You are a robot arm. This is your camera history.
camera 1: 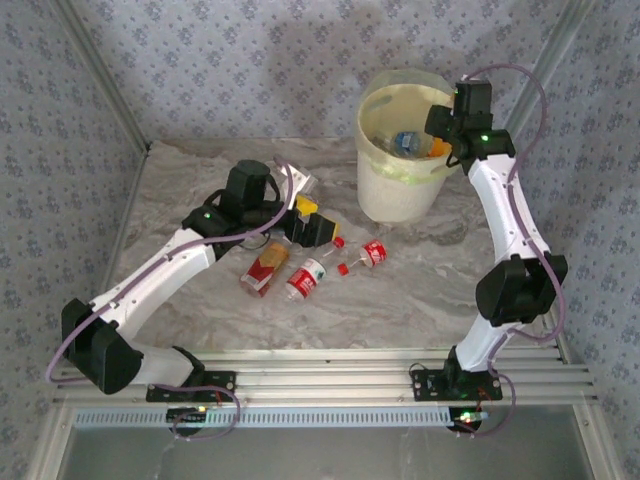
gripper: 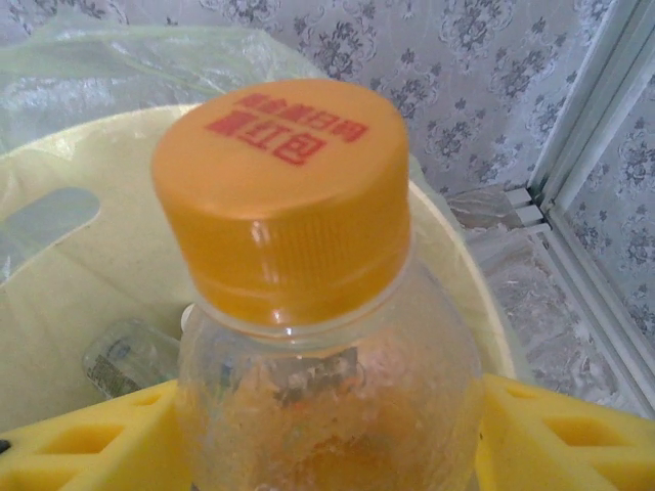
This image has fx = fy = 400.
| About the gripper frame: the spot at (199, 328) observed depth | 7.3 cm |
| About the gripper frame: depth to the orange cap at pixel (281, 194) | 5.2 cm |
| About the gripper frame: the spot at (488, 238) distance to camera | 47.2 cm |
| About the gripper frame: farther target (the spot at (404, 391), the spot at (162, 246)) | the spot at (162, 246) |
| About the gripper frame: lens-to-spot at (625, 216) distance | 42.1 cm |
